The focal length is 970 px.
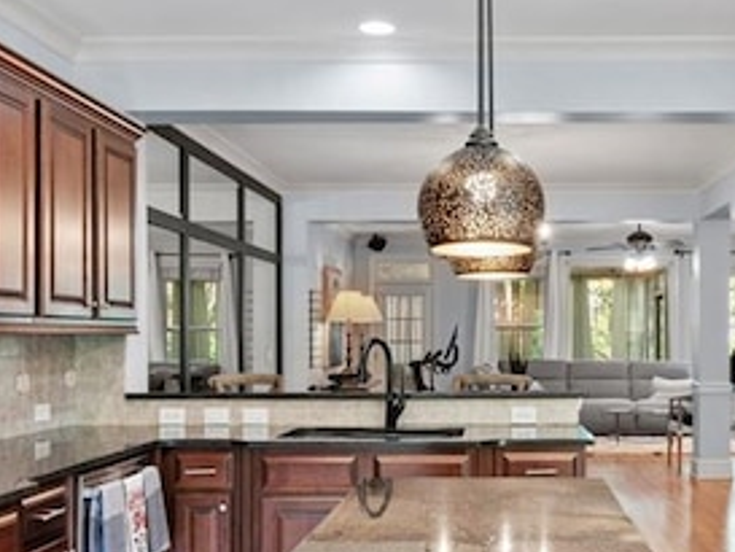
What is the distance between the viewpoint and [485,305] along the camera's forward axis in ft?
43.2

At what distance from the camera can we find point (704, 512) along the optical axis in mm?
7228

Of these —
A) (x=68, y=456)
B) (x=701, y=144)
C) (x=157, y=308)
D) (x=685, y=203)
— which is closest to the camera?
(x=68, y=456)

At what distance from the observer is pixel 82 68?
468 centimetres

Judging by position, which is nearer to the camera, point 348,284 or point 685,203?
point 685,203

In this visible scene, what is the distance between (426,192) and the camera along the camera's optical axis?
7.06ft

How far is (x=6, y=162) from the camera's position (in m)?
3.35

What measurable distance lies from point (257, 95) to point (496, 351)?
29.7 feet

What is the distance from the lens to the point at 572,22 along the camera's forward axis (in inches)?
170

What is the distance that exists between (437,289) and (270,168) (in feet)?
18.1

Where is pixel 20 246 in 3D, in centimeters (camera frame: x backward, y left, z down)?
(-342, 124, -10)

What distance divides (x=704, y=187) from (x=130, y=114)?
6.15m

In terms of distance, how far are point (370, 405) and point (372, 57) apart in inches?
65.9

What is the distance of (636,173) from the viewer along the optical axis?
28.2ft

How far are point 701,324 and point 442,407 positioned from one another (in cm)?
517

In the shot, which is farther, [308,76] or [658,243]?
[658,243]

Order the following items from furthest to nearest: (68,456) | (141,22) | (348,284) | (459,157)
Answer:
1. (348,284)
2. (141,22)
3. (68,456)
4. (459,157)

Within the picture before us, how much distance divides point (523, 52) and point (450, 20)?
0.50 metres

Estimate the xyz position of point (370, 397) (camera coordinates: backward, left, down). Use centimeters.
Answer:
(-468, -1, 59)

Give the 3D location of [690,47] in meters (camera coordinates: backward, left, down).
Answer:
(-4.58, -1.50, -1.06)

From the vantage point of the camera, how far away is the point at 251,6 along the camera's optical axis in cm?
415

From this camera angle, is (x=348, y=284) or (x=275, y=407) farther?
(x=348, y=284)

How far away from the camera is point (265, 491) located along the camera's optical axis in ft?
13.3
